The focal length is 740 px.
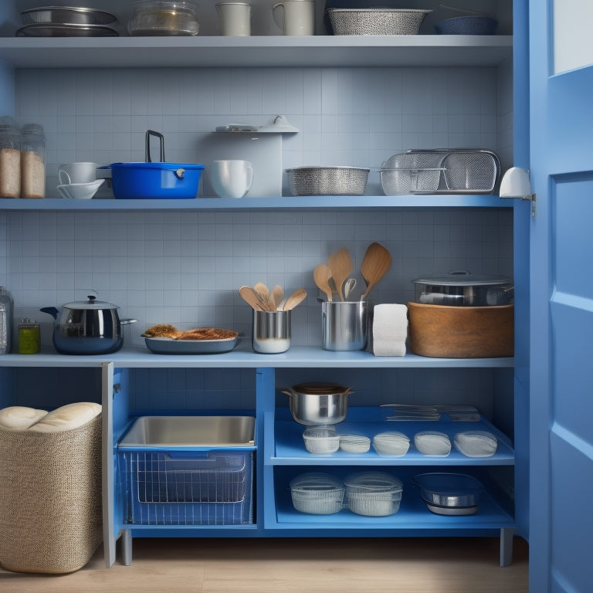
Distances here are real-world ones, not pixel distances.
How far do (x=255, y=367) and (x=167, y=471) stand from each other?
483 mm

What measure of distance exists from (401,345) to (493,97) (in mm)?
1052

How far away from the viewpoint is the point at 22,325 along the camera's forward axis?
8.70 ft

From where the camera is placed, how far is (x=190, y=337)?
2602 mm

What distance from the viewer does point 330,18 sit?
2555 millimetres

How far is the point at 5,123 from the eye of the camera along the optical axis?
257cm

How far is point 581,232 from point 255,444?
127cm

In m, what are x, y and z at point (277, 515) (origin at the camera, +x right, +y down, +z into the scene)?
(-0.06, 0.75, 2.50)

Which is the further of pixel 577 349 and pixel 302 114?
pixel 302 114

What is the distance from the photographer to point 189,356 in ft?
8.35

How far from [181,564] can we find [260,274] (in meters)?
1.09

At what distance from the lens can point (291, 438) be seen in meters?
2.66

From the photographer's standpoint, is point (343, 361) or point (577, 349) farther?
point (343, 361)

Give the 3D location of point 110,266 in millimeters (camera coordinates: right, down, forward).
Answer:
(-721, -118, 2855)

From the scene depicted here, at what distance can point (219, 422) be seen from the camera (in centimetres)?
275

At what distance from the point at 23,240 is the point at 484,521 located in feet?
6.49

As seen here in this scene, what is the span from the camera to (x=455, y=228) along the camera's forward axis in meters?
2.85

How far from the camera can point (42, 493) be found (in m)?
2.27

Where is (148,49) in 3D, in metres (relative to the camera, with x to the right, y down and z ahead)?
(-0.51, -0.85, 2.51)

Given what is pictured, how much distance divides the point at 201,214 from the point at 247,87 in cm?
51

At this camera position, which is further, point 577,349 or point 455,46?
point 455,46
